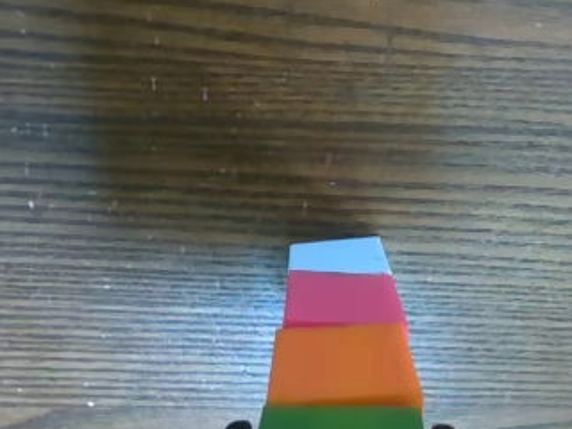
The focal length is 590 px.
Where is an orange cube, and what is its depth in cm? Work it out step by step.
Position in the image: (342, 367)
Endpoints: (273, 363), (414, 366)
Size in pixels = sqrt((414 - 273)^2 + (366 - 363)^2) = 141 px
True size ≈ 2.6 cm
Depth = focal length * true size / size in pixels = 590 * 2.6 / 141 = 10.9 cm
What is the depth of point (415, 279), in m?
0.173
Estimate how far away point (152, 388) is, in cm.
18.2
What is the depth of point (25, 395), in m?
0.181
